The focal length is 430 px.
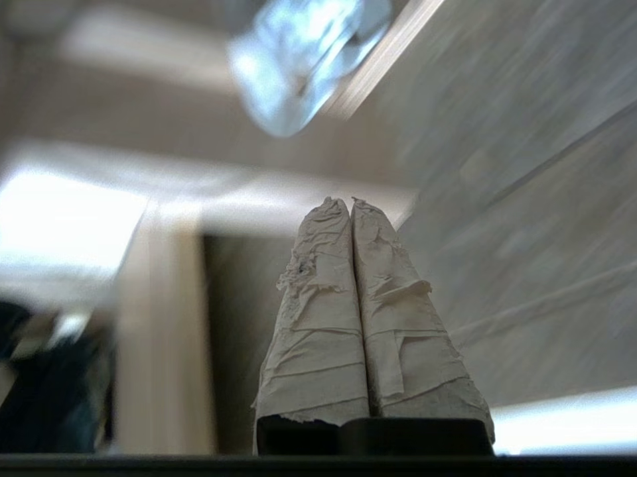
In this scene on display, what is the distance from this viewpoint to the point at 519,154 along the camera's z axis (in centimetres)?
30.8

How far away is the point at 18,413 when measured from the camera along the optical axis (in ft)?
4.241

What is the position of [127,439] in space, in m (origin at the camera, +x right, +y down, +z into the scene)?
(-0.448, 0.472, 0.983)

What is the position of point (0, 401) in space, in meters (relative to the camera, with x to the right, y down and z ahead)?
(-0.991, 0.507, 1.294)

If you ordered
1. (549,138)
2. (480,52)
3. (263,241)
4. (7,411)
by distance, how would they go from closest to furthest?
(549,138) → (480,52) → (263,241) → (7,411)

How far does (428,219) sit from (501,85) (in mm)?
123

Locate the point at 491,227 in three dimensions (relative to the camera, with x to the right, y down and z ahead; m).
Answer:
(0.131, -0.008, 0.326)

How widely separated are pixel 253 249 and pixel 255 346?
0.548 feet

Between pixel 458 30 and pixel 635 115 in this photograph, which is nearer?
pixel 635 115

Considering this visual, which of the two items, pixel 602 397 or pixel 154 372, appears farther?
pixel 154 372

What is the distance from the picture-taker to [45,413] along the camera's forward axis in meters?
1.323

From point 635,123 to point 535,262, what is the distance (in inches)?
3.99

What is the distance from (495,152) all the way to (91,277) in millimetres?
1218

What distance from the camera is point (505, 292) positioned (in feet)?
1.020

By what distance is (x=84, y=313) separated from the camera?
1408 millimetres

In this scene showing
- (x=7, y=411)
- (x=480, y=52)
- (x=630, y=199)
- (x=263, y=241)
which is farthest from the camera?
(x=7, y=411)

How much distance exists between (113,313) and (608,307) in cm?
149.7

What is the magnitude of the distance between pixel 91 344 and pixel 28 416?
284 mm

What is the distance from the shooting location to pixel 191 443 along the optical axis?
23.37 inches

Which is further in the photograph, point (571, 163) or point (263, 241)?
point (263, 241)

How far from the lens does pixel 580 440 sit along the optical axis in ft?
0.889

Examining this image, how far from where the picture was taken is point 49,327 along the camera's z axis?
4.688 ft

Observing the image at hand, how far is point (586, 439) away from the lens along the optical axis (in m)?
0.269
